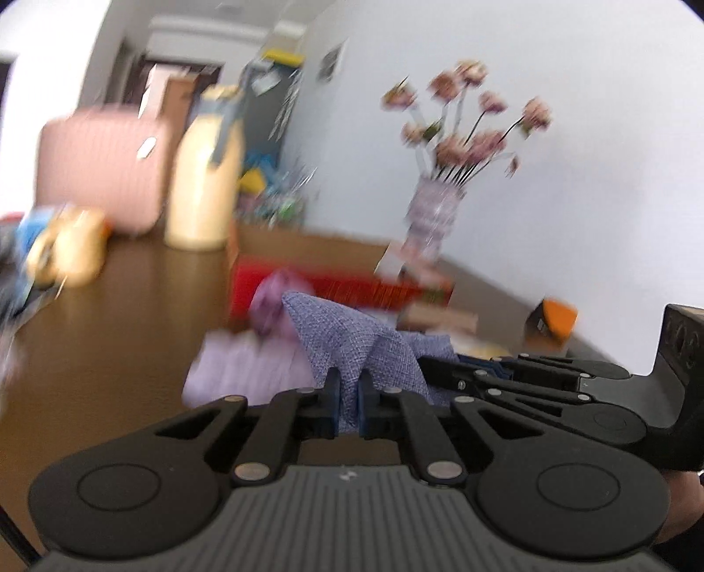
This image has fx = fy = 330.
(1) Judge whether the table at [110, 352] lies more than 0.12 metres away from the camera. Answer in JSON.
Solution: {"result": true}
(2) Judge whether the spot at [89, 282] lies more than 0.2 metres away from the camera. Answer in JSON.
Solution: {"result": true}
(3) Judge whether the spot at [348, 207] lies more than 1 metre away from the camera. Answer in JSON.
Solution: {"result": true}
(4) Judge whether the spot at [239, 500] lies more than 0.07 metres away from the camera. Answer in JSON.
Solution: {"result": false}
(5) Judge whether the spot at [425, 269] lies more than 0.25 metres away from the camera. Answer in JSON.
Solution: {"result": true}
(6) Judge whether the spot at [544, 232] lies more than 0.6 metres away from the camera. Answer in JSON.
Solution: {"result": true}
